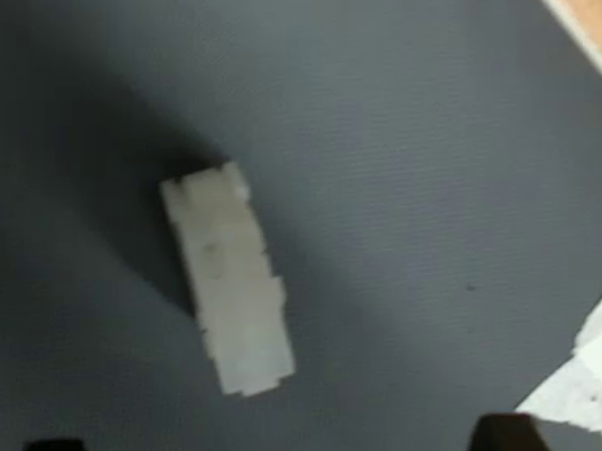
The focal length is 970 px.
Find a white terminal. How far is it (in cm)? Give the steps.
Position in the image: (230, 280)
Edges: (192, 293), (272, 269)
Span in pixels = sqrt((272 - 192)^2 + (293 - 269)^2) = 84 px
Real span: about 1.2 cm
Depth = focal length * real span / span in pixels = 970 * 1.2 / 84 = 13.9 cm
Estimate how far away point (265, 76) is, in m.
0.155
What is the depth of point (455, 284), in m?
0.168
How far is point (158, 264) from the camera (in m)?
0.161
